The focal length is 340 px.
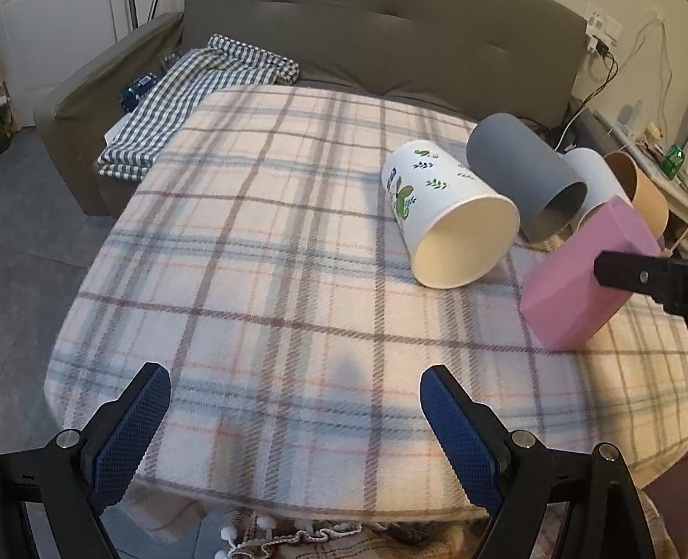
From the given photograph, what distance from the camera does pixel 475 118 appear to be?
0.86 meters

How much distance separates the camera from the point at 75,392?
0.421 ft

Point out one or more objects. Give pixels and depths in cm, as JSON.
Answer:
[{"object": "pink cup", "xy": [580, 276], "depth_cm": 16.5}]

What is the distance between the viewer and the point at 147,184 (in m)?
0.22

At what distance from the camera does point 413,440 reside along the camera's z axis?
153 millimetres

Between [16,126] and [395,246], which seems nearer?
[395,246]

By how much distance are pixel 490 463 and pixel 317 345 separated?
0.385 feet

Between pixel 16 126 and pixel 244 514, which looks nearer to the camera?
pixel 244 514

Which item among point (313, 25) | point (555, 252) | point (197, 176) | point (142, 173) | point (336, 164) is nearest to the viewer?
point (555, 252)

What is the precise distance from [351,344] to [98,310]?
0.14 metres

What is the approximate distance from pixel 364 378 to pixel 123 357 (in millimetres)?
124

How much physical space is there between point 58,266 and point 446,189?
986 mm

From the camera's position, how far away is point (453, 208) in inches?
6.42

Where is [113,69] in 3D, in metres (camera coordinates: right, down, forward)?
(-0.506, -0.488, 0.544)

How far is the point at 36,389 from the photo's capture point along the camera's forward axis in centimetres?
50.9

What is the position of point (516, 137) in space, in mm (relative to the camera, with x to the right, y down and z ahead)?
(146, -114, 241)

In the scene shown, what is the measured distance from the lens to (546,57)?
2.298ft

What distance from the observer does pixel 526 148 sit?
0.23 m
